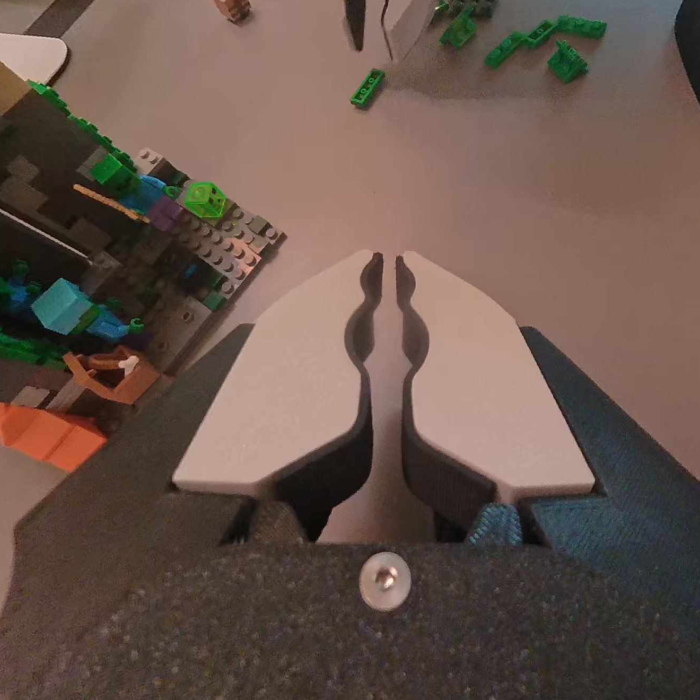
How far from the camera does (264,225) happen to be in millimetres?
201

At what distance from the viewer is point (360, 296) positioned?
0.103 m

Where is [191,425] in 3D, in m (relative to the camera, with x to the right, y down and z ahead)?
(-0.026, 0.011, 0.077)

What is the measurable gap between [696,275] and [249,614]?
0.173 meters

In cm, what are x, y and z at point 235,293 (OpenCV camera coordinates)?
(-5.2, -2.9, 20.2)

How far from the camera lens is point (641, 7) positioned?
17.6 centimetres

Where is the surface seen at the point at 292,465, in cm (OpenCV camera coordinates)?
(-0.8, 1.6, 7.0)

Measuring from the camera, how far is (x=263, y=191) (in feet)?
0.706

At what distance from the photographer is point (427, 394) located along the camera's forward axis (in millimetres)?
79

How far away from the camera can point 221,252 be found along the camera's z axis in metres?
0.207

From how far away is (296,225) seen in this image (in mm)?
203

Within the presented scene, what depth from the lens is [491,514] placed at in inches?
2.43

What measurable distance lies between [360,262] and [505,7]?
203mm

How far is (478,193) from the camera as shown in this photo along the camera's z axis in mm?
178
